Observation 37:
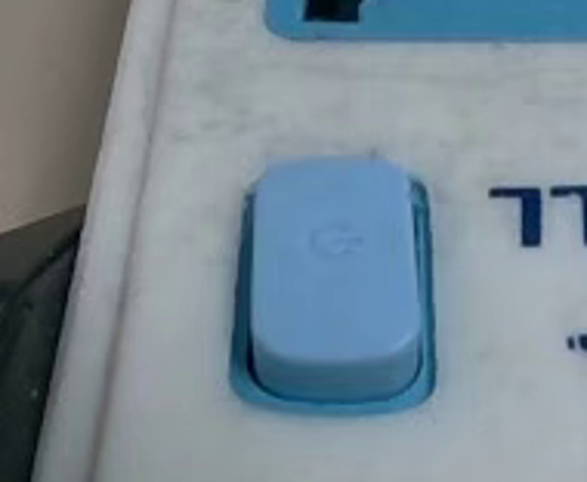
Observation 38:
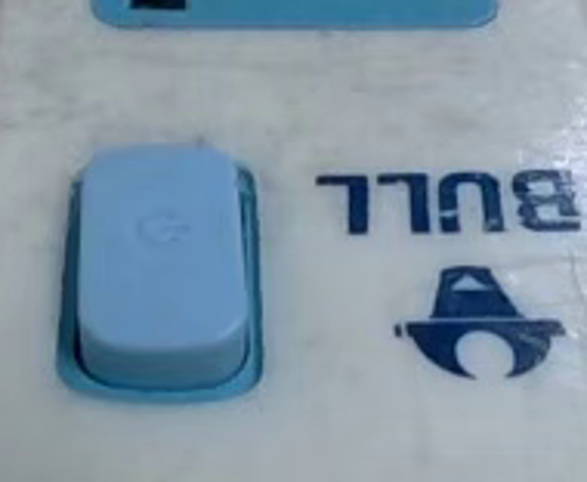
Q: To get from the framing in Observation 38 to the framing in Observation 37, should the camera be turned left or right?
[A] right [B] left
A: B
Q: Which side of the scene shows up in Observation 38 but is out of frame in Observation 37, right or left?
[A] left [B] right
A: B
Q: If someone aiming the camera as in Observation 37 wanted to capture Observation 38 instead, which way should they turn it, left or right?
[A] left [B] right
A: B
